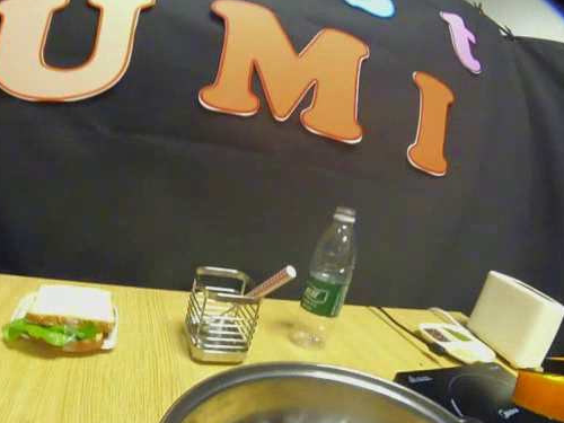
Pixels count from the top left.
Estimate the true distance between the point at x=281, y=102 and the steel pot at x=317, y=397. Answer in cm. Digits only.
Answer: 62.8
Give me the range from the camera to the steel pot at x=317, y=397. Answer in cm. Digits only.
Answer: 28.8
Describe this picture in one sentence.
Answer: A wooden table holds a sandwich, a wire basket, a plastic bottle, a round metal rim and some white and black items, in front of a dark backdrop with large decorative letters.
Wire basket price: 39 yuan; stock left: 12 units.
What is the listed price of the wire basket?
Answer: 39 yuan
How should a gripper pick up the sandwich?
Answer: Support it from underneath and hold it gently so the bread isn't crushed and the filling stays in.
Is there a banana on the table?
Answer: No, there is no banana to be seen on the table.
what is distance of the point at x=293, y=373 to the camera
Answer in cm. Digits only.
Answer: 28.4
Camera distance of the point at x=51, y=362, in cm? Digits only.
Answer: 28.8
